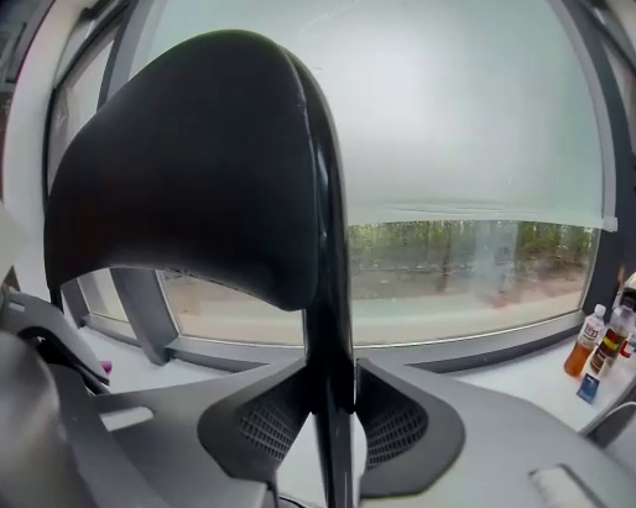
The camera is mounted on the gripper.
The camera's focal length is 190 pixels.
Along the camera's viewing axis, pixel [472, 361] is 13 inches out.
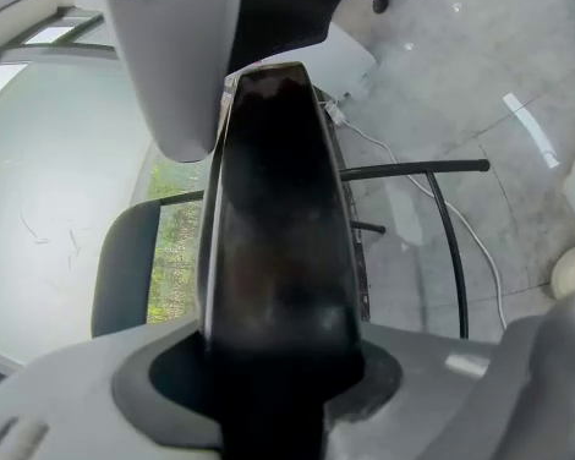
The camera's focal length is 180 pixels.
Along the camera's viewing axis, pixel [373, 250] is 24 inches out.
